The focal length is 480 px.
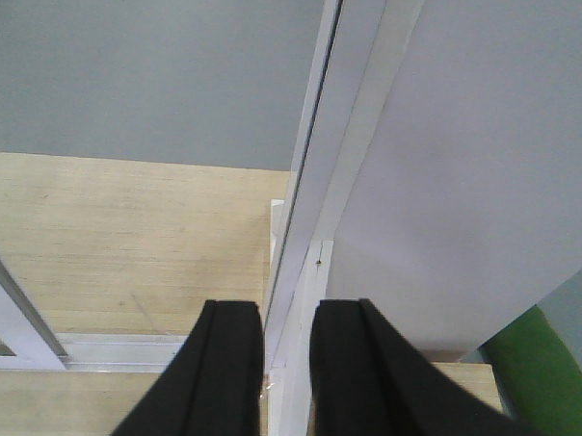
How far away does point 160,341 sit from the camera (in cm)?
108.1

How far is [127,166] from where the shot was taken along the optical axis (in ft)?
4.515

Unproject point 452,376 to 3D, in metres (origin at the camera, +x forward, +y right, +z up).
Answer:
(0.904, 0.300, -0.296)

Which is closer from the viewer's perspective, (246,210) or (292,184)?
(292,184)

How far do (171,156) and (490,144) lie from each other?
1090 millimetres

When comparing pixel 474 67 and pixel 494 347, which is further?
pixel 494 347

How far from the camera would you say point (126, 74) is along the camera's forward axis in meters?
1.597

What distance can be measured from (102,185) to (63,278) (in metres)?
0.297

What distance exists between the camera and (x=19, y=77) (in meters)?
1.524

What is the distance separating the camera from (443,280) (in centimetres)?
71.9

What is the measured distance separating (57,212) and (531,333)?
1188mm

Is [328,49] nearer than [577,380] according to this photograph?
Yes

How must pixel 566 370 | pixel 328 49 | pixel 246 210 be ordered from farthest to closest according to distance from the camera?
1. pixel 246 210
2. pixel 566 370
3. pixel 328 49

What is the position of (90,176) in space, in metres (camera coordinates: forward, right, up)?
(1.336, -0.559, 0.116)

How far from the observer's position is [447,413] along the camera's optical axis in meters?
0.072

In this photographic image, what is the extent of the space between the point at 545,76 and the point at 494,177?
136mm

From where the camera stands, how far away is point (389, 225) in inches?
23.71

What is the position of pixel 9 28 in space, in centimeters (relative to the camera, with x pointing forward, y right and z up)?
(164.4, -97.1, 65.6)

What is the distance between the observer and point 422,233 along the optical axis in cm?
61.9

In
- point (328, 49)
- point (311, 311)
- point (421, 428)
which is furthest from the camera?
point (311, 311)

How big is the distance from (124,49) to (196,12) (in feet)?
1.124

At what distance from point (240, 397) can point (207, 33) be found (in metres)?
1.869

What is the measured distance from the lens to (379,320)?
107mm
